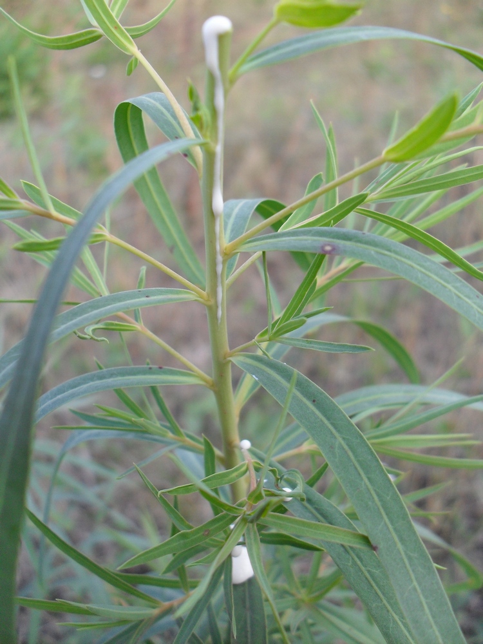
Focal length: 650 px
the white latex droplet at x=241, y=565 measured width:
0.6 cm
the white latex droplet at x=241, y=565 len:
1.1 cm
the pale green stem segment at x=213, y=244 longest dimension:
13.1 cm
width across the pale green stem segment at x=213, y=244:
0.4 cm
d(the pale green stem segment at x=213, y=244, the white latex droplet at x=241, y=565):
9.9 cm
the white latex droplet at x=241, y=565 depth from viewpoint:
19.8 cm
